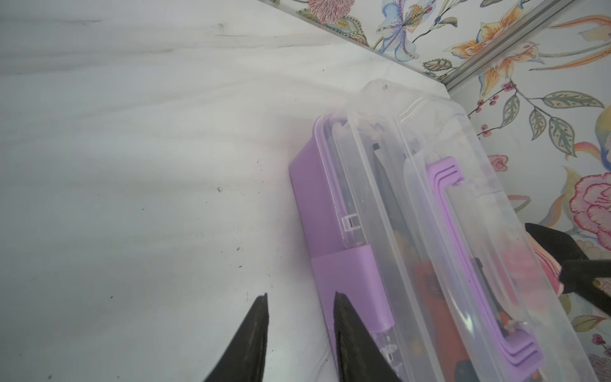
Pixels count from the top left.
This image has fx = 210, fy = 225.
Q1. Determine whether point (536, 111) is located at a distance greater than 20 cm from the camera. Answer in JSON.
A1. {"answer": true}

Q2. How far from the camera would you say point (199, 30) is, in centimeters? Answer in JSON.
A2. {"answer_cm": 24.6}

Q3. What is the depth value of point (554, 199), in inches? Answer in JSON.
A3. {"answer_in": 18.9}

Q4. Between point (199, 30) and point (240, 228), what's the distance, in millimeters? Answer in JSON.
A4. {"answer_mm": 219}

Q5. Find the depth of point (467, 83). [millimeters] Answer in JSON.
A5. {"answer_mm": 618}

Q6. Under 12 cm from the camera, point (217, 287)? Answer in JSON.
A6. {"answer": false}

